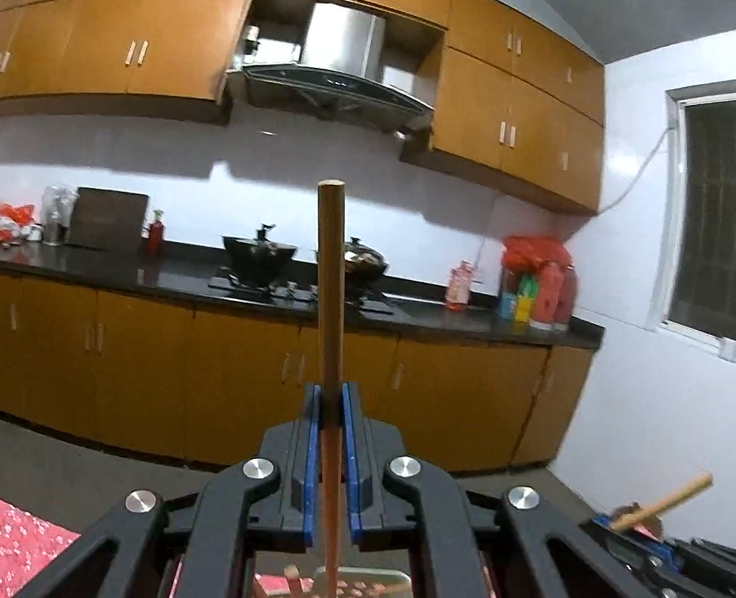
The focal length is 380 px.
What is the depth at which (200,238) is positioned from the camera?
168.7 cm

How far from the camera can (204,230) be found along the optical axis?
168.6 cm

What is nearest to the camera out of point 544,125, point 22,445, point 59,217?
point 22,445

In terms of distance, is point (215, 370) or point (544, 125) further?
point (544, 125)

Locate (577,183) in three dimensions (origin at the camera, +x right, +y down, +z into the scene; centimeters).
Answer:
(115.8, -62.2, 179.4)

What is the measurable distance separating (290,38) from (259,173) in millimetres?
757

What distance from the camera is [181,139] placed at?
61.96 inches

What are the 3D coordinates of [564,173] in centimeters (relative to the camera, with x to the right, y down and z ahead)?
(105.6, -65.7, 175.7)

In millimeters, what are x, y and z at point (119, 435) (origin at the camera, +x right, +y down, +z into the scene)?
(-976, 554, 1213)

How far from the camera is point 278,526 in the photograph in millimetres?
59

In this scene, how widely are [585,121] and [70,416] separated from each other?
2922 mm

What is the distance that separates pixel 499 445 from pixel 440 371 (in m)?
0.592

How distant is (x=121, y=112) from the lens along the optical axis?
1377 mm

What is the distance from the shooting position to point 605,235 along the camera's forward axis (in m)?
1.818

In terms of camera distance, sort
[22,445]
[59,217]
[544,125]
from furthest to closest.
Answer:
[544,125] > [59,217] > [22,445]

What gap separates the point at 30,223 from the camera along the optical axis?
4.380 ft

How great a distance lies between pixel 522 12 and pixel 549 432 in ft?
7.455

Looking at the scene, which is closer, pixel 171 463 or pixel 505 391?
pixel 171 463

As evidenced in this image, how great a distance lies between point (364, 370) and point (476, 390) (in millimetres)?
534

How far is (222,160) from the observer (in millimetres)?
1652

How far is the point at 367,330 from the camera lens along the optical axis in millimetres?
1399

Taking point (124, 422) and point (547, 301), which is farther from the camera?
point (547, 301)

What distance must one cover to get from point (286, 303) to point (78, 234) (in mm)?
1146
